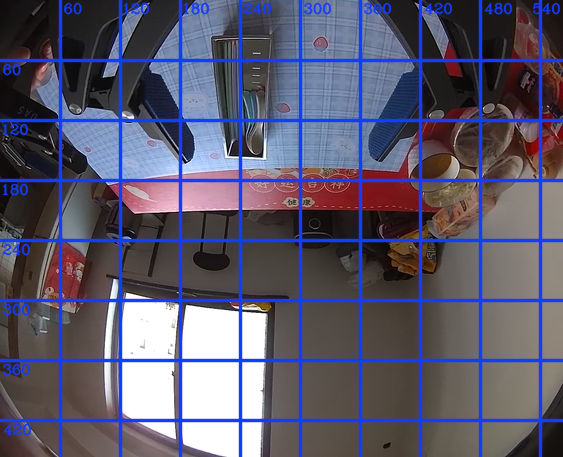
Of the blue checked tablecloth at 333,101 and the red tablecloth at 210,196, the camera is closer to the blue checked tablecloth.
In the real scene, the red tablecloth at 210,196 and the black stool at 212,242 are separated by 833 millimeters, point to point.
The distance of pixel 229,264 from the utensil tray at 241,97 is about 1183 millimeters.
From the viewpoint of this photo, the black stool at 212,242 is 1448 millimeters away.
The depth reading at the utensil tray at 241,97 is 375 millimeters.
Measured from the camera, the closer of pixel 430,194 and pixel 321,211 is pixel 430,194.
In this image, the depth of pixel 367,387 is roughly 980 millimeters.
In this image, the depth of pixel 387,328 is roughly 1141 millimeters.
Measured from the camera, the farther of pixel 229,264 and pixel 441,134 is pixel 229,264.
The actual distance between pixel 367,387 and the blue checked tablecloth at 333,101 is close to 1459 millimeters.
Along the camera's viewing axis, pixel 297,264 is 1369 millimeters out.
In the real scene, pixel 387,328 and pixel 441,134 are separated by 1190 millimeters, point to point.
